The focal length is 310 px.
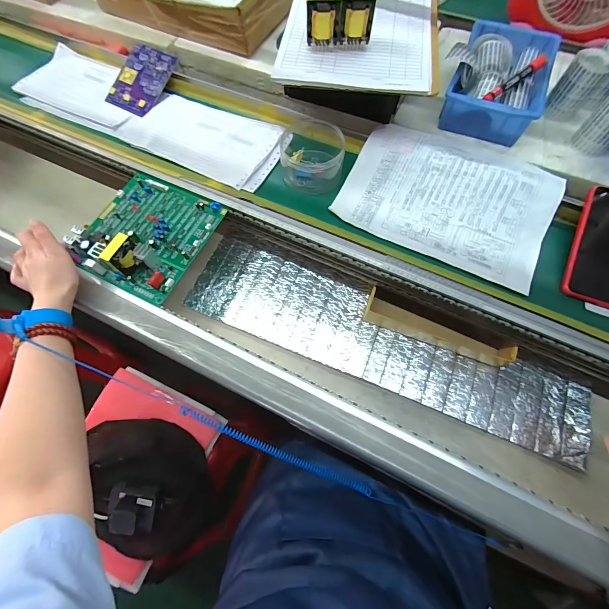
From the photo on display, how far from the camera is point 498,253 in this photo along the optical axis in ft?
1.40

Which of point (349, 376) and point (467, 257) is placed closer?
point (467, 257)

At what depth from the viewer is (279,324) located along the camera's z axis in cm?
51.1

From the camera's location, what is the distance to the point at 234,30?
0.52m

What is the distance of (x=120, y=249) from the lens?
1.335 ft

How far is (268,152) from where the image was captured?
510mm

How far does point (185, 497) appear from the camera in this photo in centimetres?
57.6

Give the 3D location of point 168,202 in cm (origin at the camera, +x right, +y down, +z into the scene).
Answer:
(-21.5, -16.2, 48.9)

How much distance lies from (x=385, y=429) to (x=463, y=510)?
0.12 meters

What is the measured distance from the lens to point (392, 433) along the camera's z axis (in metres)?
0.35

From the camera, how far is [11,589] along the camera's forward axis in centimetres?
18.7

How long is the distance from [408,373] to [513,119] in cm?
39.5

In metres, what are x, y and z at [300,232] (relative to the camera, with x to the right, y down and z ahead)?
(-0.006, -0.109, 0.462)

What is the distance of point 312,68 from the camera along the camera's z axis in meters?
0.42

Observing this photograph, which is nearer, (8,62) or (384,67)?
(384,67)

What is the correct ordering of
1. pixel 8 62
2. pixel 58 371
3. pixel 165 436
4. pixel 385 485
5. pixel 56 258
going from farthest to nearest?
1. pixel 8 62
2. pixel 165 436
3. pixel 385 485
4. pixel 56 258
5. pixel 58 371

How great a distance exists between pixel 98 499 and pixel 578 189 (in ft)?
3.01

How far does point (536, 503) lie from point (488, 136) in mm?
494

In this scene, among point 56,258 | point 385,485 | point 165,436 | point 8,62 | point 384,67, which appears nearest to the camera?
point 56,258

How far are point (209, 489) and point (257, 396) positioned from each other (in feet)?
1.23

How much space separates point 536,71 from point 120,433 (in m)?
0.91

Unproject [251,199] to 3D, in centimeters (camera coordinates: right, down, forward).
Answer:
(-8.1, -16.1, 47.1)
